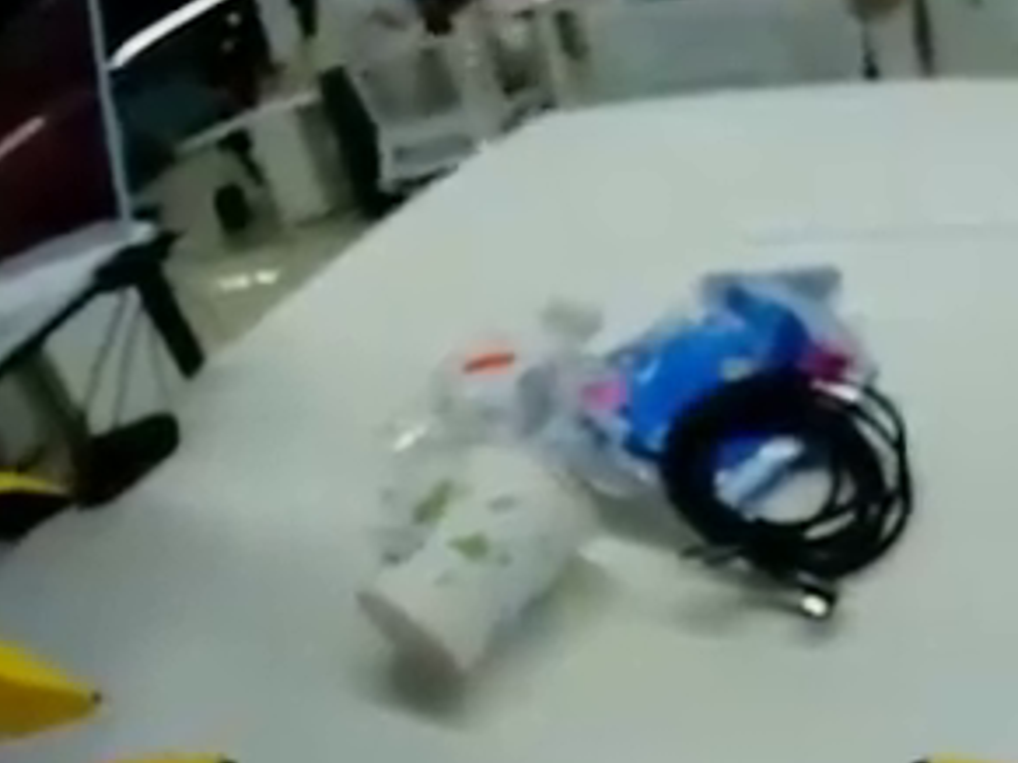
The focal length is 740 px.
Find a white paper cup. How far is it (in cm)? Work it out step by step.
Location: (509, 519)
Edges: (392, 644), (555, 470)
Size in the image = √((555 − 392)² + (644 − 470)²) = 238 px
Real size ≈ 9.1 cm
Distance from the camera = focal length × real size ÷ size in the image = 740 × 9.1 ÷ 238 = 28.3 cm
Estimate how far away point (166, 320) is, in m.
0.708
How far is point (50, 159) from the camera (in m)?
0.522
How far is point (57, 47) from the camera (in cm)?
46.9
